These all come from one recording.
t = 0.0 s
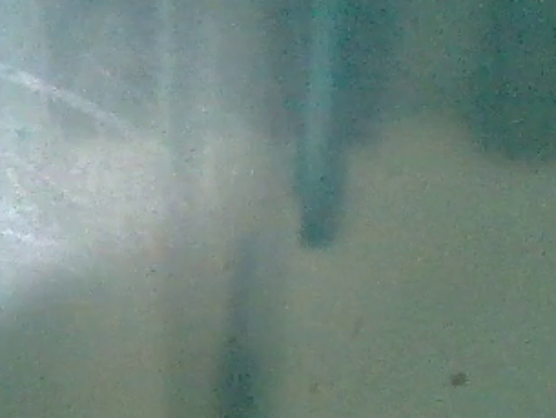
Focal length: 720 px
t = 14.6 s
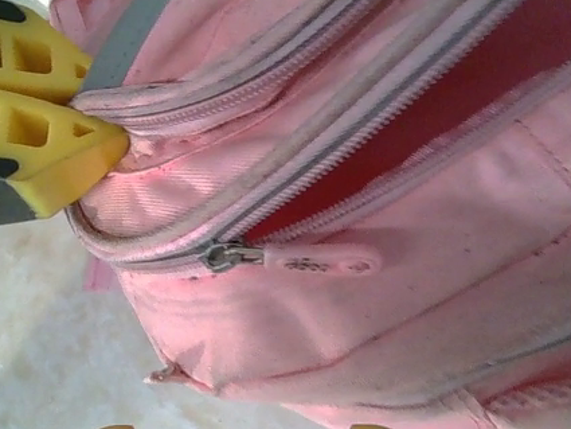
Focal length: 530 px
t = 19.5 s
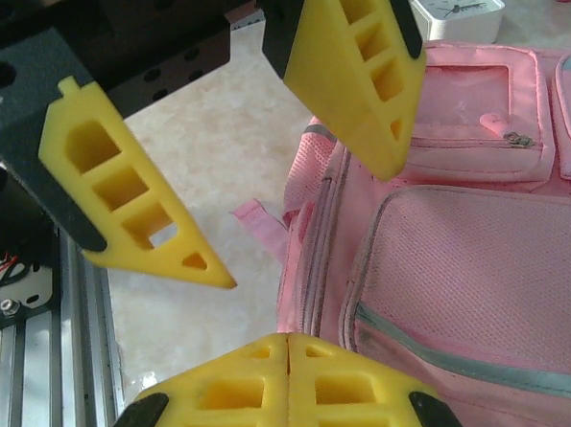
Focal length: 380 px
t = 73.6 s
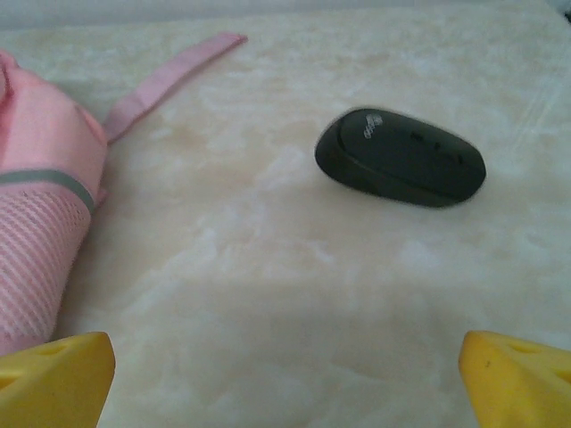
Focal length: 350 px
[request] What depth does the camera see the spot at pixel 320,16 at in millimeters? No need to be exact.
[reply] About 383 mm from the camera.
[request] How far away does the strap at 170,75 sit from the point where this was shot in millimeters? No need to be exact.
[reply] Approximately 315 mm.
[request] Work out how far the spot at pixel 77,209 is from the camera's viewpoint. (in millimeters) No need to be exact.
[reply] Maybe 176 mm.
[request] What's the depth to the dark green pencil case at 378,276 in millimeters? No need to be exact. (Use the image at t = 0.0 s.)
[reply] Its depth is about 57 mm.
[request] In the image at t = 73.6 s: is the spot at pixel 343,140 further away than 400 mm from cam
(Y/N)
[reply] N.
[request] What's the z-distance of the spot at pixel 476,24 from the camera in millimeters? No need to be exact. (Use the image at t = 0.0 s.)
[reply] 52 mm from the camera.
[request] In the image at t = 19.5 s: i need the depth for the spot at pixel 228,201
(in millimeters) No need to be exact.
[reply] 363 mm from the camera.
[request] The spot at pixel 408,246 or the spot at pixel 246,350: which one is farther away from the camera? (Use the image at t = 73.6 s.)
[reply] Probably the spot at pixel 408,246.
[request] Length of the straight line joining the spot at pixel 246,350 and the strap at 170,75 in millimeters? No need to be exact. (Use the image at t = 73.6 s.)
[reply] They're about 261 mm apart.
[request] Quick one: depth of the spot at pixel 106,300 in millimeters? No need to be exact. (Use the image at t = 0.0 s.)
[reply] The camera is 61 mm from the spot at pixel 106,300.
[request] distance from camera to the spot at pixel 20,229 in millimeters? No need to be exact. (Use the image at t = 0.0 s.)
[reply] I'd say 60 mm.
